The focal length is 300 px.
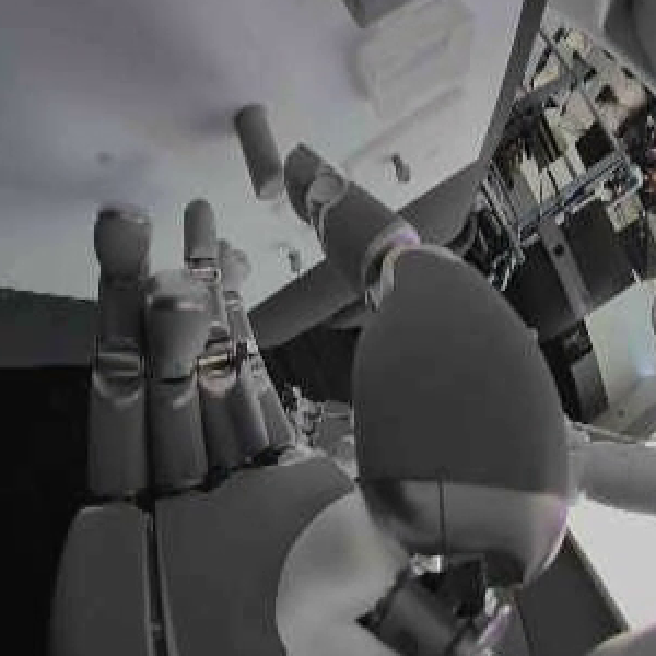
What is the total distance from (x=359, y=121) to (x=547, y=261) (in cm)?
124.7

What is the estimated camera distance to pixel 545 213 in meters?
1.002

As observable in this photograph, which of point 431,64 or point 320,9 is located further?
point 431,64

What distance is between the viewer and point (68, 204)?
108 millimetres

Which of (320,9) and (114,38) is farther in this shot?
(320,9)

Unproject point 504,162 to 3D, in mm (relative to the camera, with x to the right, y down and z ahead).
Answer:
(807, -572, 1114)

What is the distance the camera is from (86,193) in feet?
0.358

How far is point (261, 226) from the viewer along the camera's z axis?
23.7 cm

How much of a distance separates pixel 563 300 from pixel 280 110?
1.318m

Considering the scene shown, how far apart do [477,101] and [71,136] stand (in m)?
0.291

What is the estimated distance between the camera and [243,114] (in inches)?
4.70

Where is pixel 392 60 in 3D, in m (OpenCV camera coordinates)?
(0.039, -0.119, 0.136)

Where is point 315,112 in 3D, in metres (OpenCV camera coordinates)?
(-0.006, -0.101, 0.154)

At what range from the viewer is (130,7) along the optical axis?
5.8 centimetres

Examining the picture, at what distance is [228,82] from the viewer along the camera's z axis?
0.348ft

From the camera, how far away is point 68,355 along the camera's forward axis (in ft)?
0.908

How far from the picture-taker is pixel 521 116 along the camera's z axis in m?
0.902

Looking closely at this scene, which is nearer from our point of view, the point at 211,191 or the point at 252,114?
the point at 252,114

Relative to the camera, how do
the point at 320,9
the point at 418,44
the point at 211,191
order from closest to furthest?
the point at 320,9, the point at 418,44, the point at 211,191

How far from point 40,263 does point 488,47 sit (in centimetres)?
32.9

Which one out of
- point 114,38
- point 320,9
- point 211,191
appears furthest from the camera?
point 211,191

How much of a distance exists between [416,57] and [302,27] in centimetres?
7.3

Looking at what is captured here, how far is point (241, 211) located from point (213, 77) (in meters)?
0.104
